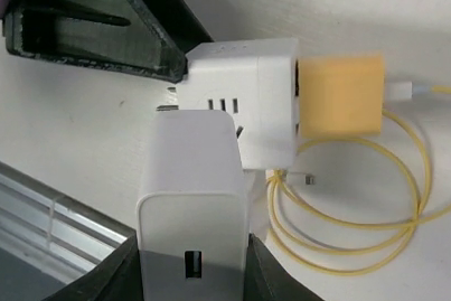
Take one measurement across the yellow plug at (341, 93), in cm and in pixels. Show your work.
Real span ≈ 3.9 cm
Edges: (340, 57), (343, 134)
Span in pixels = sqrt((343 - 340)^2 + (134 - 57)^2) = 77 px
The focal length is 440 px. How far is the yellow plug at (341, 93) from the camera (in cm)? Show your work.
Distance = focal length * real span / span in pixels = 440 * 3.9 / 77 = 22.3 cm
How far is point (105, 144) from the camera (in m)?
0.394
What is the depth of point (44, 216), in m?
0.454
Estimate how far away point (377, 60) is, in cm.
21.7
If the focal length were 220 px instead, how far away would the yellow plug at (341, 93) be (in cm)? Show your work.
Distance = focal length * real span / span in pixels = 220 * 3.9 / 77 = 11.1 cm
